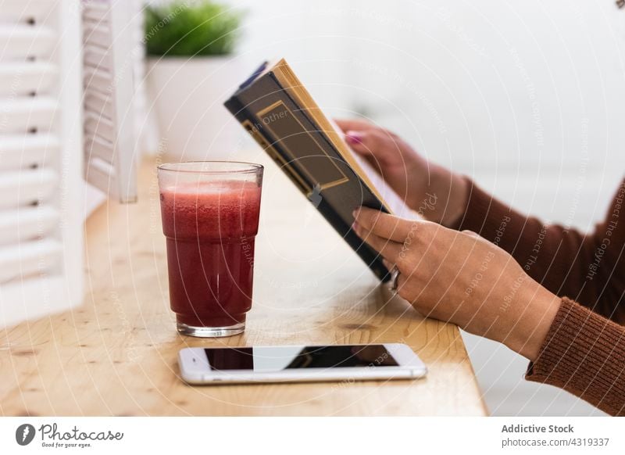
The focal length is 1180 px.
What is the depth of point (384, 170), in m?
1.039
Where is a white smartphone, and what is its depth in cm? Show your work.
Location: (298, 364)
Opposite edges: (180, 364), (422, 362)
Size in pixels = sqrt((422 - 180)^2 + (364 - 362)^2) = 242 px
Physical size ≈ 13.5 cm
Depth = focal length * physical size / size in pixels = 1180 * 13.5 / 242 = 65.8 cm
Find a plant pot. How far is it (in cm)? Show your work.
Location: (194, 105)
Opposite edges: (182, 57), (208, 159)
Size in pixels = sqrt((208 - 182)^2 + (159 - 57)^2) = 105 px
Physical size ≈ 12.9 cm
Depth = focal length * physical size / size in pixels = 1180 * 12.9 / 105 = 145.0 cm
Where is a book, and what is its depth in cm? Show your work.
Location: (312, 154)
Opposite edges: (250, 77), (387, 279)
Size in pixels = sqrt((387 - 250)^2 + (279 - 77)^2) = 244 px
Physical size ≈ 15.6 cm
Depth = focal length * physical size / size in pixels = 1180 * 15.6 / 244 = 75.4 cm
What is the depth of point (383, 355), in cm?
67.4
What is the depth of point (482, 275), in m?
0.761
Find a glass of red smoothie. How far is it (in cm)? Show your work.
Location: (211, 242)
Opposite edges: (209, 161), (211, 336)
Size in pixels = sqrt((211 - 209)^2 + (336 - 161)^2) = 175 px
Physical size ≈ 10.5 cm
Depth = focal length * physical size / size in pixels = 1180 * 10.5 / 175 = 70.8 cm
